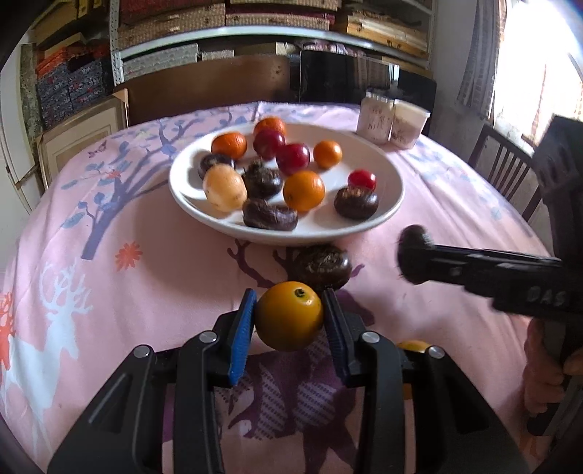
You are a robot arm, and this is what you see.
What's the length of the vector from the orange at (288, 311) to the paper cup at (410, 119), in cm? Reply in plain English.
Straight-line distance, the orange at (288, 311) to the paper cup at (410, 119): 40.0 cm.
Estimate the distance from the camera to the orange at (288, 311). (in cm) Reply in plain English.
From where the picture was taken, the orange at (288, 311) is about 9.9 cm away.
What's the depth to the white plate, in cm? Reply in plain English.
The photo places the white plate at a depth of 19.6 cm.
dist the white plate at (323, 224) to the dark fruit at (357, 203), in cm? Reply in plain English.
A string stretched from the white plate at (323, 224) to the dark fruit at (357, 203) would measure 3.6 cm.
Depth check: which is nearer the camera, the paper cup or the dark fruit at (357, 203)? Reply in plain English.
Of the paper cup and the dark fruit at (357, 203), the shallower in depth is the dark fruit.
